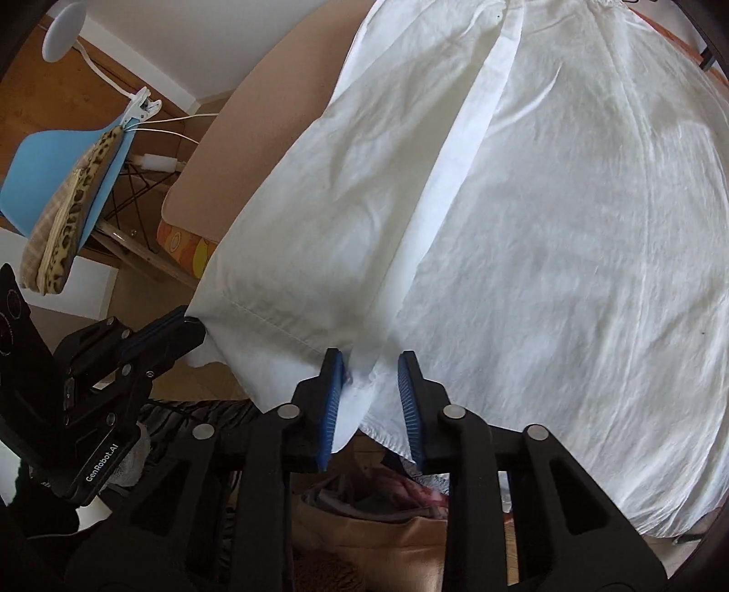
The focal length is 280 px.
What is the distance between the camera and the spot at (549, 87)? Around 4.7 in
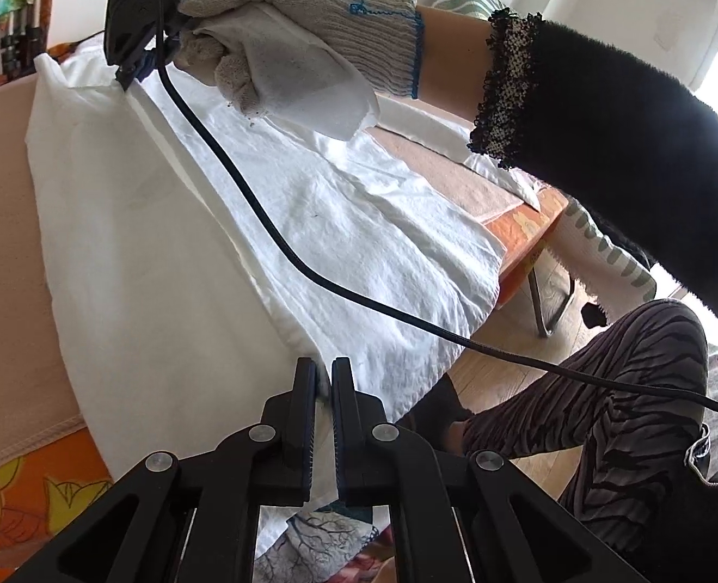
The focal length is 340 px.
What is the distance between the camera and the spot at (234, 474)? Around 2.3 in
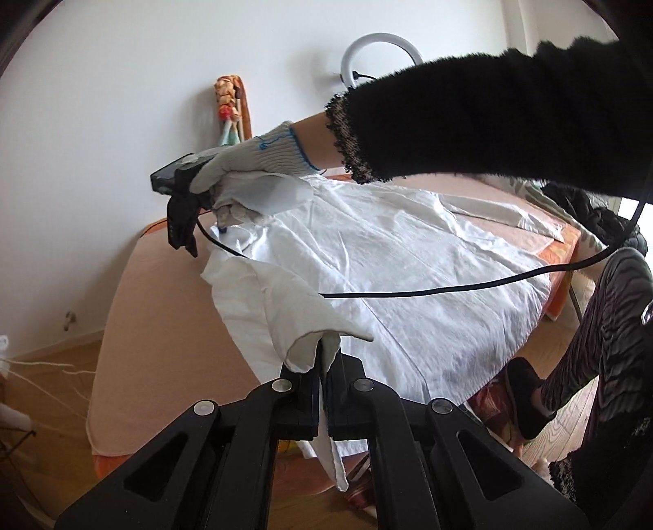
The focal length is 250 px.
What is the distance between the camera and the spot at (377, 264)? Around 12.8 in
